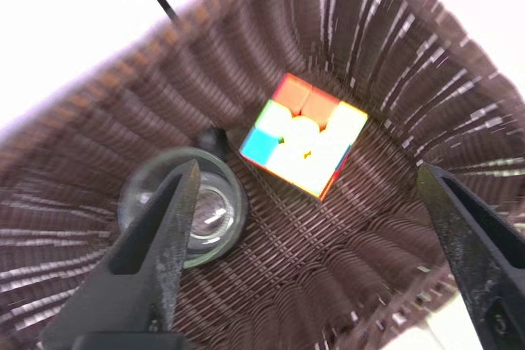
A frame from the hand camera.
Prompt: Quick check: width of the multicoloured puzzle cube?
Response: Around 2.3 in across.

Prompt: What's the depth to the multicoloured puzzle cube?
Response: Approximately 7.9 in.

